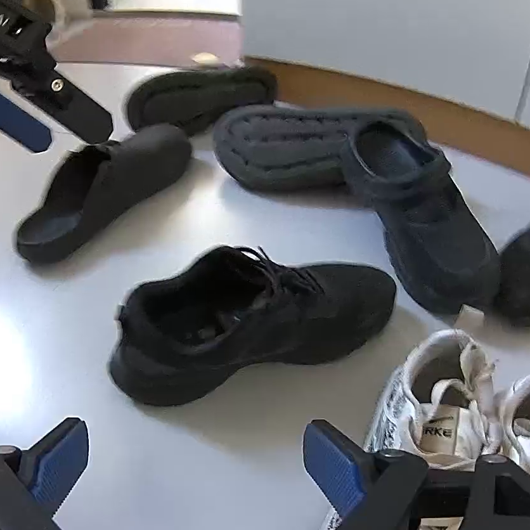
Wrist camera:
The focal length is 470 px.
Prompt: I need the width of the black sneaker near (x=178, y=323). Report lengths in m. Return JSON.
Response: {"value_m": 0.104}

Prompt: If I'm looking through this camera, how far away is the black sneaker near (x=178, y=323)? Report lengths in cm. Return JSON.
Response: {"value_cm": 42.1}

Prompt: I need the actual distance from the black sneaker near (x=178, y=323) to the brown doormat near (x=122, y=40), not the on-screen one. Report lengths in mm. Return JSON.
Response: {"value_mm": 1034}

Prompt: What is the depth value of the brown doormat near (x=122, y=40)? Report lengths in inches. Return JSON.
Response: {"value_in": 43.3}

